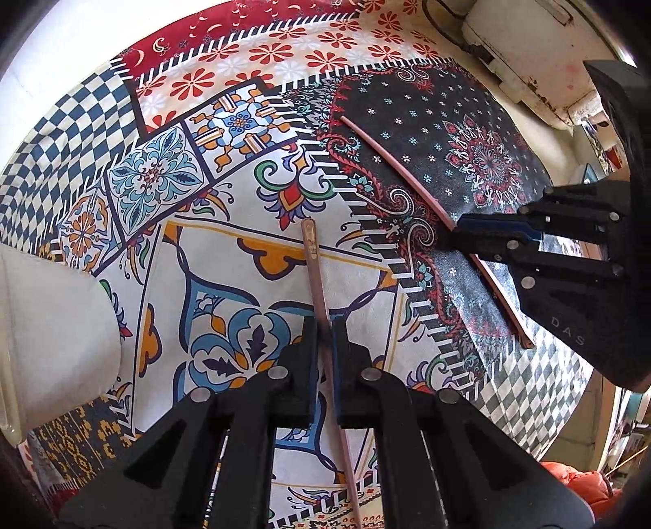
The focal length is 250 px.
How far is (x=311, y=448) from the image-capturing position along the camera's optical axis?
0.376ft

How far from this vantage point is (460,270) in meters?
0.150

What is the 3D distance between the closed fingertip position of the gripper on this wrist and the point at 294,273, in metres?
0.033

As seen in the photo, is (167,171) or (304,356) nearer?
(304,356)

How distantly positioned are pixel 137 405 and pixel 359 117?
244mm

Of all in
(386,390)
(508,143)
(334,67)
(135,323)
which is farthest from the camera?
(508,143)

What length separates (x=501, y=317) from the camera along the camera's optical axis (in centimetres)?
15.1

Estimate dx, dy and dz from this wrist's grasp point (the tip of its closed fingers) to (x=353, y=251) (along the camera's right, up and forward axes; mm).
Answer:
(15, 41, 9)

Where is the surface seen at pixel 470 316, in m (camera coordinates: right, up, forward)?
(0.098, -0.037, 0.146)

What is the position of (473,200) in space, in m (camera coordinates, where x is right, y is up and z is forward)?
(0.113, 0.047, 0.164)

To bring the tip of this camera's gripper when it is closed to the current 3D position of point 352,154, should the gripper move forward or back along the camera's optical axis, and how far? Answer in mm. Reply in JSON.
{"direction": "forward", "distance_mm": 20}

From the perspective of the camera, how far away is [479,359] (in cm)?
14.1

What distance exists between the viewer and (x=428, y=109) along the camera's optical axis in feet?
0.570

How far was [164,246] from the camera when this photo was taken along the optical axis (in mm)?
121

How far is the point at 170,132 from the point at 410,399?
201 mm

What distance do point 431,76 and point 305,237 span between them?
0.221 m

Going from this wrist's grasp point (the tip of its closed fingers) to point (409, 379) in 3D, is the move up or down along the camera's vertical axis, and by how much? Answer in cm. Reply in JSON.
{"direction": "down", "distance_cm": 3.5}

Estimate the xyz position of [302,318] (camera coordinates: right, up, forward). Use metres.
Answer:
(-0.013, -0.029, 0.128)

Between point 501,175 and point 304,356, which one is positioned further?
point 501,175

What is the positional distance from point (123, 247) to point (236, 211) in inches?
3.06

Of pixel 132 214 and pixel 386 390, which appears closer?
pixel 386 390

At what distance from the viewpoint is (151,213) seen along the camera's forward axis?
12.2cm

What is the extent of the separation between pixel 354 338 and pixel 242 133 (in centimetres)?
14.5

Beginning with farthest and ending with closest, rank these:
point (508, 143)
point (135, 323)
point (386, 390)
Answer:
point (508, 143), point (135, 323), point (386, 390)

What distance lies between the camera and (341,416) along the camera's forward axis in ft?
0.204

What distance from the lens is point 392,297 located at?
0.139 meters

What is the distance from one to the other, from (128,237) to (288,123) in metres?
0.127
